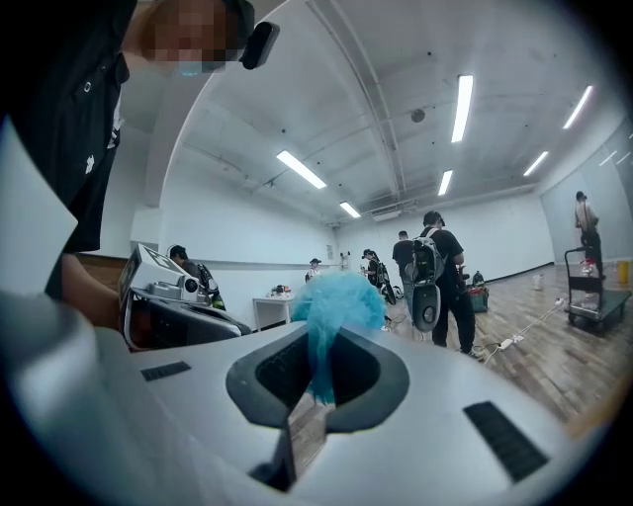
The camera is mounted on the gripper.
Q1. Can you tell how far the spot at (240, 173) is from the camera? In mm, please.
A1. The camera is 2456 mm from the spot at (240, 173).

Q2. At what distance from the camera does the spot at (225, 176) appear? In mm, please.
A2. Around 2615 mm.

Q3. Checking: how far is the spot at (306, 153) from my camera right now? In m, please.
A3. It's roughly 2.703 m from the lens.

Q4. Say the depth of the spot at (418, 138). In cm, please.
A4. 249.7 cm from the camera.

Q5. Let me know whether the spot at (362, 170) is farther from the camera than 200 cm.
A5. yes

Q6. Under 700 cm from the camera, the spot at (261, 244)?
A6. yes

